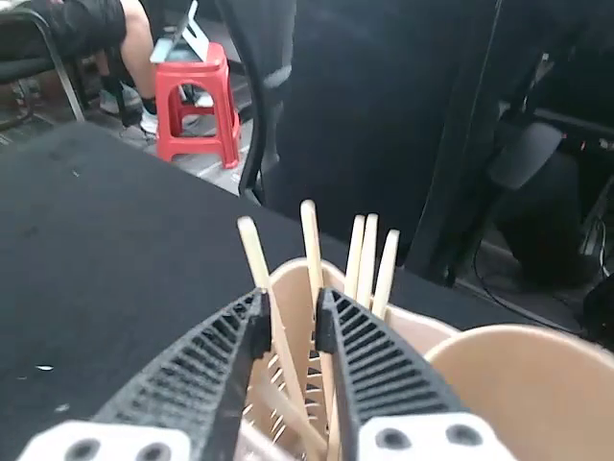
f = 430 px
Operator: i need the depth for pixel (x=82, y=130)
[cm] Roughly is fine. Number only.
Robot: 54
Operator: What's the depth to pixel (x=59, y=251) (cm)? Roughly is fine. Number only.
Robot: 39
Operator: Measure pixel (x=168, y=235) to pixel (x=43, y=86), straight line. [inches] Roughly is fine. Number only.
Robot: 75
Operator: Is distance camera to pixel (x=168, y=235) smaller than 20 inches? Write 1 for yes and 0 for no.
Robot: 1
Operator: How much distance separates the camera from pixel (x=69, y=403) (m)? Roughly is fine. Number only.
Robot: 0.28
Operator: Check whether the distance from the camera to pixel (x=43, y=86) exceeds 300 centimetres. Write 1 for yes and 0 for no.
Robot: 0
